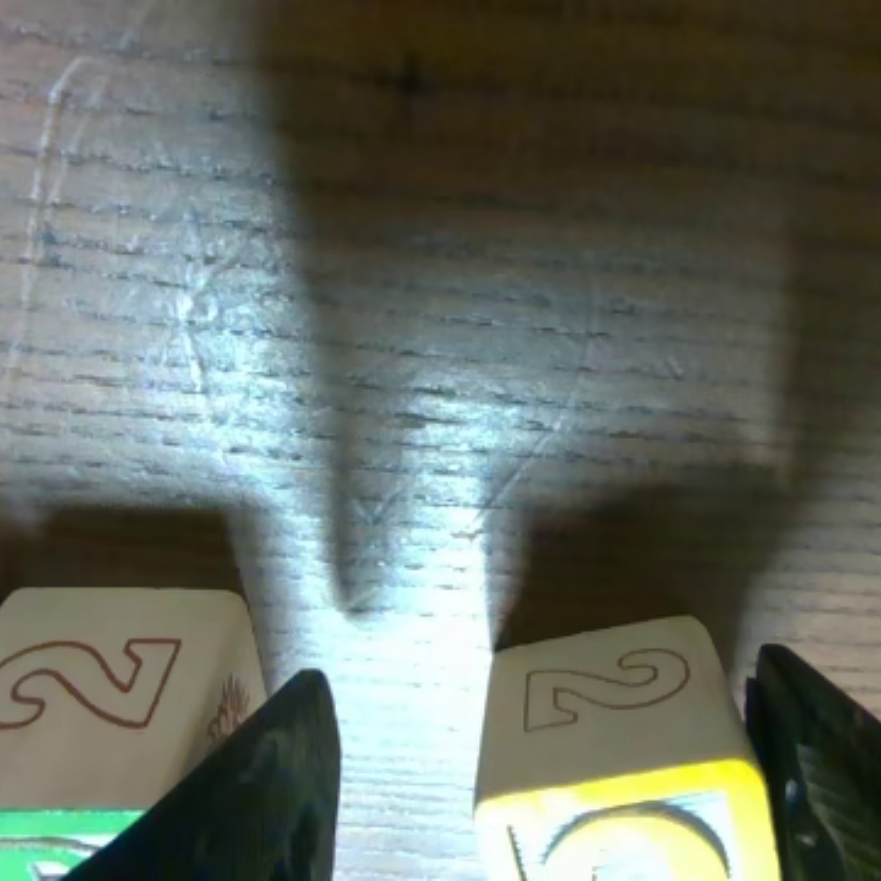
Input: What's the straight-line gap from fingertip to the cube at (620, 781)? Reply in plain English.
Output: About 0.5 inches.
